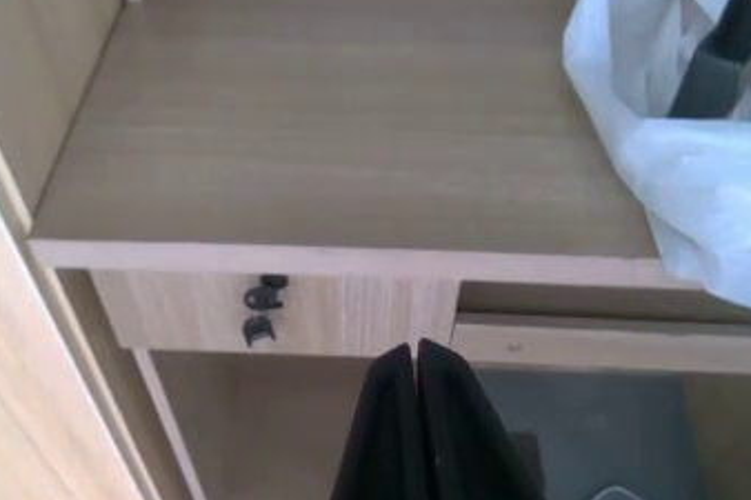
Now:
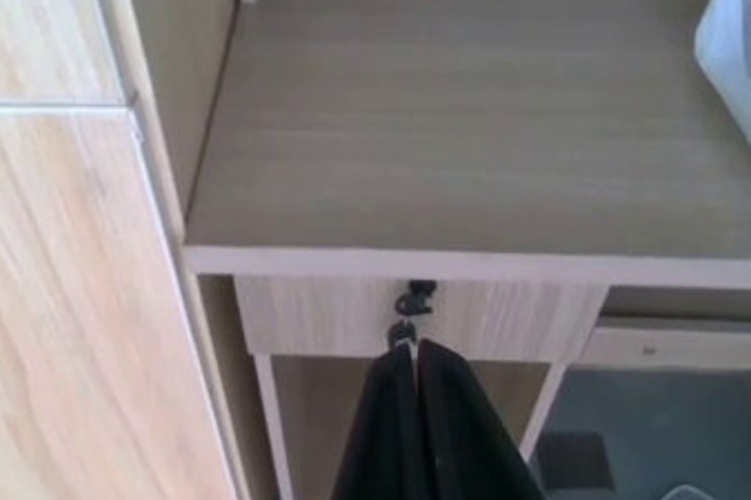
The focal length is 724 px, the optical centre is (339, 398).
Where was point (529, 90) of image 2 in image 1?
[396, 87]
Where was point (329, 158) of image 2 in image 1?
[184, 154]
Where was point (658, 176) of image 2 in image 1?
[510, 173]
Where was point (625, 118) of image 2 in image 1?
[487, 116]
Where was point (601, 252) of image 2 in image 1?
[438, 247]
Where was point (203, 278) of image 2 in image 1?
[61, 272]
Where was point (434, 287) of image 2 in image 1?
[286, 282]
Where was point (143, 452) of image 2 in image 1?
[34, 446]
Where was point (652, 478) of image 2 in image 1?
[582, 479]
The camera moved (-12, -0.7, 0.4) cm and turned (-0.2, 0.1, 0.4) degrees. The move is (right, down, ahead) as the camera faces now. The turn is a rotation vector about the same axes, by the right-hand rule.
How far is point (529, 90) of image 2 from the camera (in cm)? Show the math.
Match in image 1: (396, 87)
Lens distortion: small
With the camera's turn undone = (396, 87) rotated by (0.2, -0.1, -0.4) degrees = (393, 84)
Shift in x = 393 - 529 = -136 px
Pixels from centre = 393 - 339 = 54 px
Depth = (focal length · move right - pixels from centre · move ahead) / shift = (724 · (-12) - 54 · 0.4) / (-136) = (-8688 - 21.6) / (-136) = -8709.6 / (-136) = 64.0 cm
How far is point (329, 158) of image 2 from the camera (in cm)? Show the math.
Match in image 1: (184, 154)
Lens distortion: small
With the camera's turn undone = (184, 154) rotated by (0.2, -0.1, -0.4) degrees = (181, 152)
Shift in x = 181 - 329 = -148 px
Pixels from centre = 181 - 339 = -158 px
Depth = (focal length · move right - pixels from centre · move ahead) / shift = (724 · (-12) - (-158) · 0.4) / (-148) = (-8688 - (-63.2)) / (-148) = -8624.8 / (-148) = 58.3 cm
